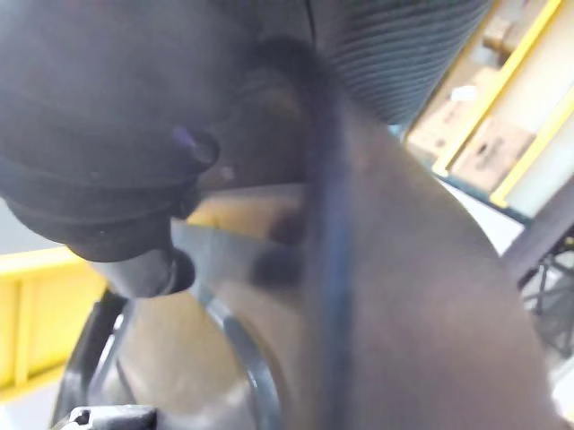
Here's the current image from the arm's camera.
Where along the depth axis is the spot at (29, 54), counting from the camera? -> Its depth is about 5.3cm.
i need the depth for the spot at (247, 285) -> Somewhere near 10.7cm.
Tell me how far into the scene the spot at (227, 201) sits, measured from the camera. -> Roughly 10.7cm from the viewpoint.
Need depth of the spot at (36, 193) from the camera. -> The spot at (36, 193) sits about 5.6cm away.
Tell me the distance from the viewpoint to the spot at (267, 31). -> About 9.3cm.
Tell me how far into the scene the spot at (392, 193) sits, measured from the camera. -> Somewhere near 8.2cm.
